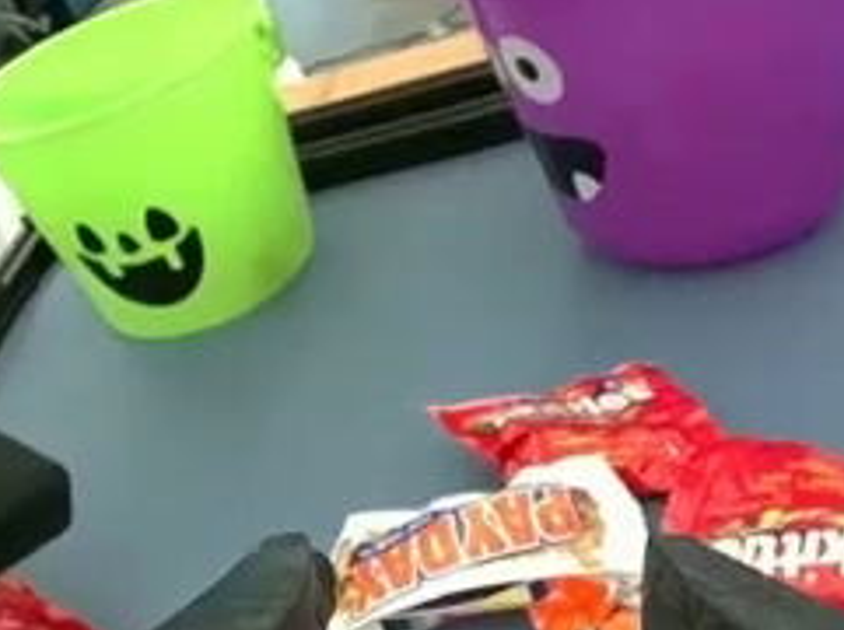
Hey, the place where the green basket at (127, 120) is: how would the candy at (625, 418) have to move to get there, in the camera's left/right, up/down and forward/back? Left: 176 mm, up: 116 mm, forward: 86 mm.
Is the green basket at (127, 120) too wide for the fingers, given they open to 300 mm? No.
